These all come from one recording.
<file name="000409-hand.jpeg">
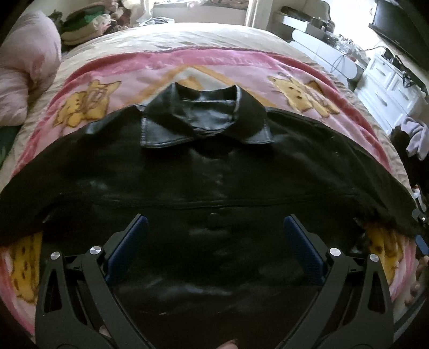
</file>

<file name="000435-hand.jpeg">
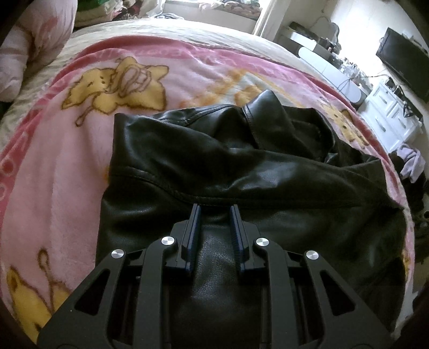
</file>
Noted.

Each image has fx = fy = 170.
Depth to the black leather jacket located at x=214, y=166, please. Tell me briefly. About 0.128 m.
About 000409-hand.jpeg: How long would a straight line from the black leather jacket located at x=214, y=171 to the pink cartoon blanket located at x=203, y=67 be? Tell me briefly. I get 0.328 m.
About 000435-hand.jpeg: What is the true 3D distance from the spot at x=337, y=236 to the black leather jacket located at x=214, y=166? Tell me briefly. They're about 0.130 m apart.
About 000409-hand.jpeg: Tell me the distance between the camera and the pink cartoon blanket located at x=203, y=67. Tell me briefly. Estimated at 0.379 m.
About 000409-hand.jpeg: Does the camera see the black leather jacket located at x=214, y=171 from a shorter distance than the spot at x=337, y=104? yes
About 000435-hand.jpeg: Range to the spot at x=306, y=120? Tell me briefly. That's 0.252 m.
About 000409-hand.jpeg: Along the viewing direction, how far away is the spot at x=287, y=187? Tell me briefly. Maybe 0.197 m.
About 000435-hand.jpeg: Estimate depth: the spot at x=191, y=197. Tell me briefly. About 0.116 m.
